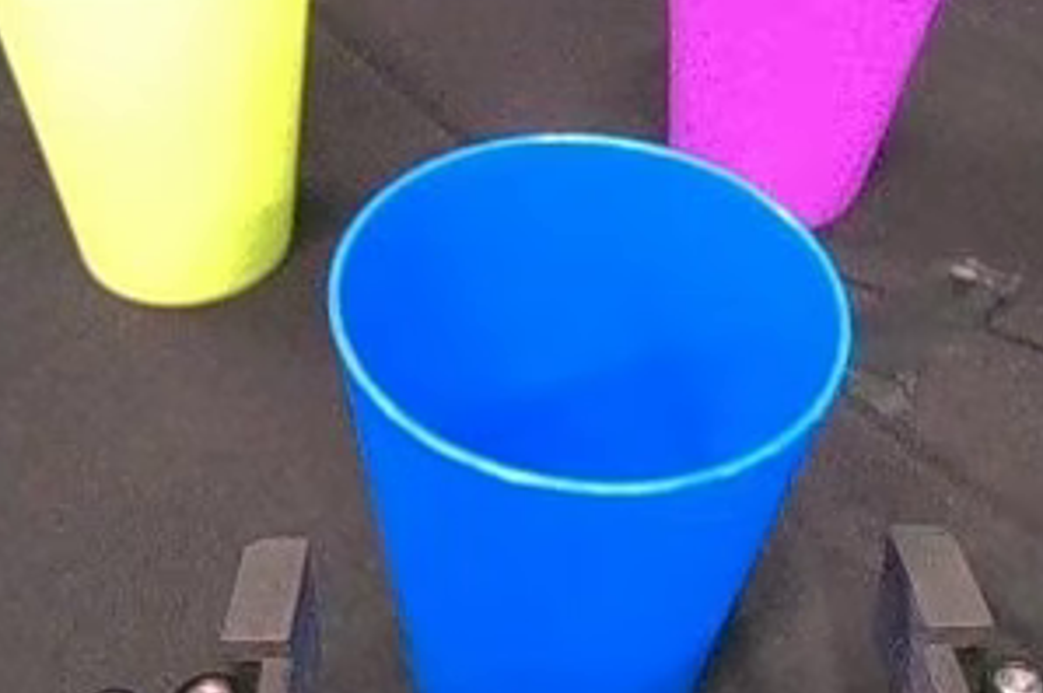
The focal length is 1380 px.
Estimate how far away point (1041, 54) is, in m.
0.370
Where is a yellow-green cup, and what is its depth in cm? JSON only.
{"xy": [152, 134], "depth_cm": 24.5}
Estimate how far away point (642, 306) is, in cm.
20.6
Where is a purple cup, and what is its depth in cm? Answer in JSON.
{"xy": [782, 89], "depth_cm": 27.9}
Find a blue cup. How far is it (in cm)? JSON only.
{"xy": [593, 337], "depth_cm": 21.3}
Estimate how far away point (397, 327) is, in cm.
19.1
